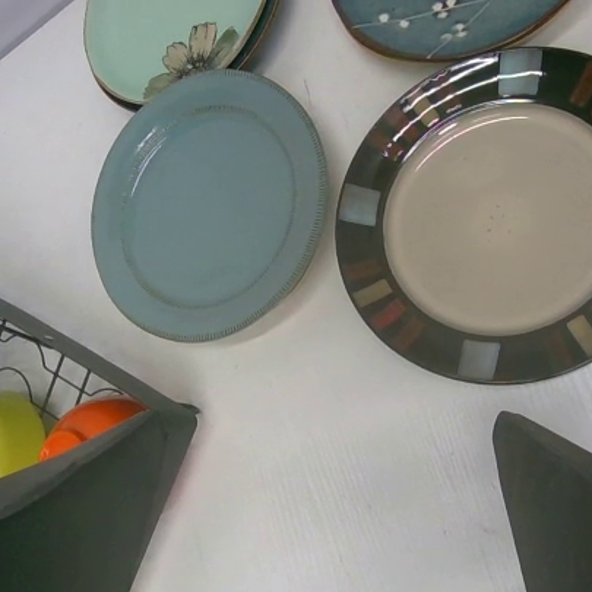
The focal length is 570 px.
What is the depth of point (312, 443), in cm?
44.2
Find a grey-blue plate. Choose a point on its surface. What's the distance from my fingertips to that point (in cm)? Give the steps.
Where the fingertips would meet: at (323, 425), depth ≈ 14.9 cm
Grey-blue plate: at (212, 196), depth ≈ 47.1 cm
Forward = object depth - fingertip depth = 47.1 - 14.9 = 32.2 cm
Right of the fingertips ≈ -9.5 cm
Down from the fingertips ≈ -15.2 cm
Distance = √(forward² + right² + down²) = √(32.2² + (-9.5)² + (-15.2)²) = 36.9 cm
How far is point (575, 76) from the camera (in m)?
0.36
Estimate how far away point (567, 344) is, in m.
0.35
